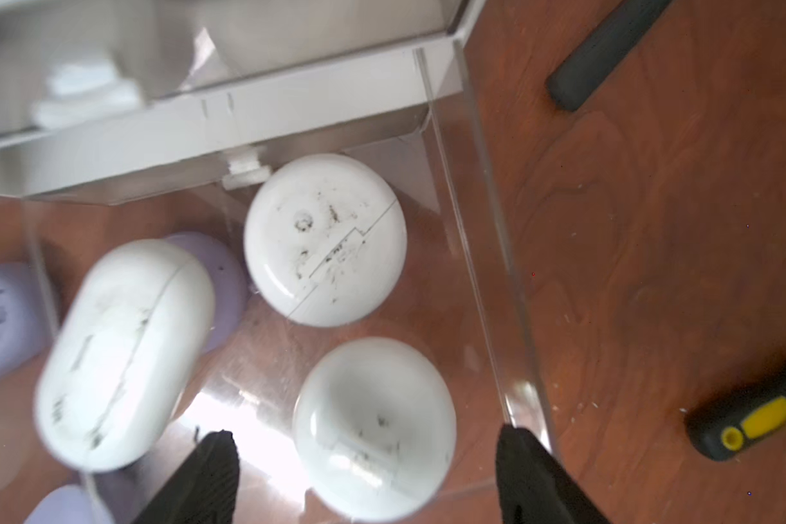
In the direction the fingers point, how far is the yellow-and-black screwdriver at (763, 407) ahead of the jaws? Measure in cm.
6.3 cm
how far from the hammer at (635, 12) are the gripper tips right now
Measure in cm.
19.5 cm
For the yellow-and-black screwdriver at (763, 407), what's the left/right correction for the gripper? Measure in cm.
Right: 15.8 cm
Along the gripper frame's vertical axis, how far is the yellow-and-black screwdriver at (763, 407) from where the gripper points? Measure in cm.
Down: 5.7 cm
